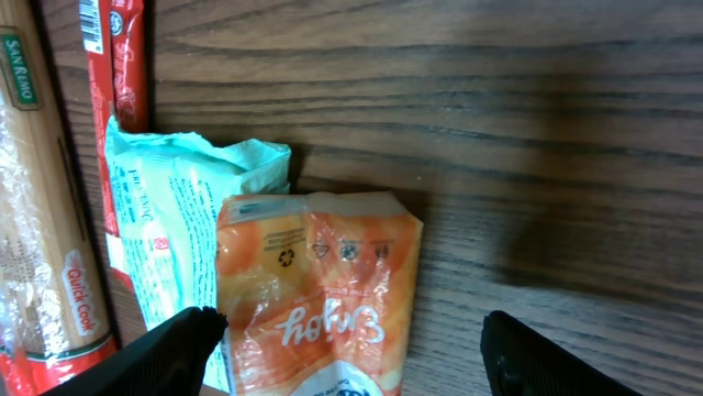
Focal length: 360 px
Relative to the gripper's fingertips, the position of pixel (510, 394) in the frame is lower.
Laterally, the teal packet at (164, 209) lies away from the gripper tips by 6.4 cm left.
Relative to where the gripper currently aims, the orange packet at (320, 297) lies 0.8 cm left and 0.6 cm up.
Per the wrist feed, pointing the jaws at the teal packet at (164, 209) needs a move up.
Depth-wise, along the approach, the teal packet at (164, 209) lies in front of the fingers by 3.8 cm.
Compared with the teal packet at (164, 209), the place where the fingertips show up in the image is lower.
